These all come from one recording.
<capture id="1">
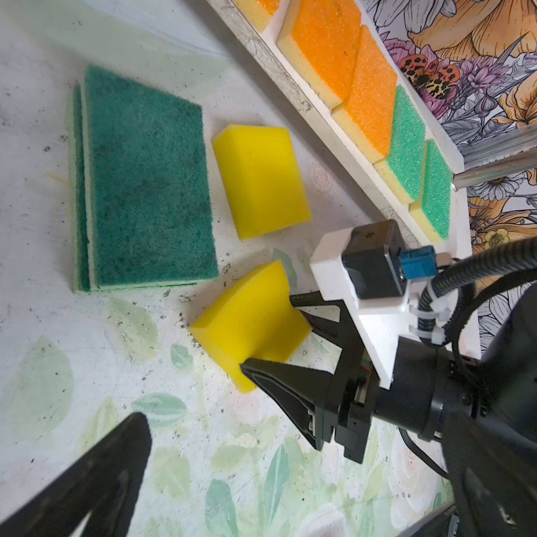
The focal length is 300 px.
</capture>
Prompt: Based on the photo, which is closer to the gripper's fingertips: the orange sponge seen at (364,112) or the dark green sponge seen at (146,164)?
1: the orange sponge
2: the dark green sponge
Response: 2: the dark green sponge

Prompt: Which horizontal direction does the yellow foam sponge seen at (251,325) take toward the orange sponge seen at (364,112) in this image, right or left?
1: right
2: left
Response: 1: right

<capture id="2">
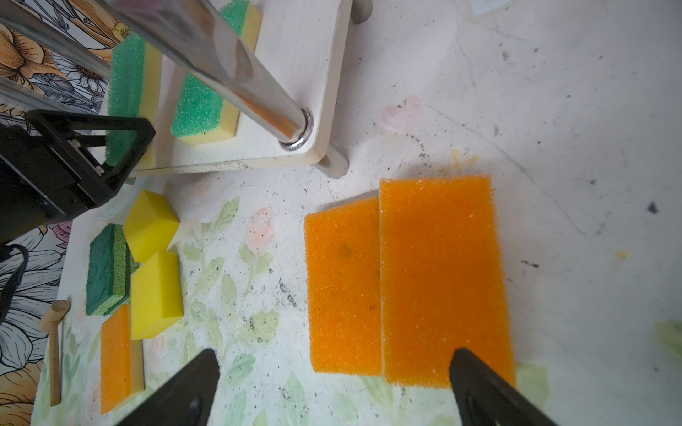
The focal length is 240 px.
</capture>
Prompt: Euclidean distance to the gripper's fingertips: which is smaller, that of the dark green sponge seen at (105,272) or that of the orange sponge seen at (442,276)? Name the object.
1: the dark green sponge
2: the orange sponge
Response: 2: the orange sponge

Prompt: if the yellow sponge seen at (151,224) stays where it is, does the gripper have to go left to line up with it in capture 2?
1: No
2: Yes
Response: 2: Yes

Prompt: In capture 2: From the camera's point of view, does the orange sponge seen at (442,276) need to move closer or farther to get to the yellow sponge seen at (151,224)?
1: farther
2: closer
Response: 1: farther

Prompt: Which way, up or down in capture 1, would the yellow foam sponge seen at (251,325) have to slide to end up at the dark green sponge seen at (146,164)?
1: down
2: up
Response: 2: up

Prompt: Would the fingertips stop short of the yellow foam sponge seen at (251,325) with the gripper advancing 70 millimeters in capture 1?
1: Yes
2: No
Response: 1: Yes

